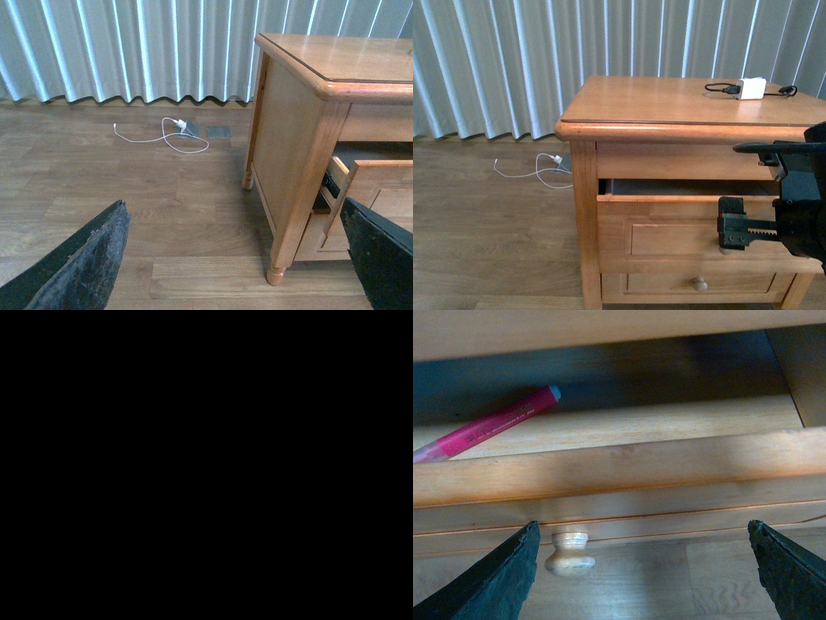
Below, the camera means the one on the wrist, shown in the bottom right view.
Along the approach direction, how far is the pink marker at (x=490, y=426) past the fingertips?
About 10.4 centimeters.
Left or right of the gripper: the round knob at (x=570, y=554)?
Left!
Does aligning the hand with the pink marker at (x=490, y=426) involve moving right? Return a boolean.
false
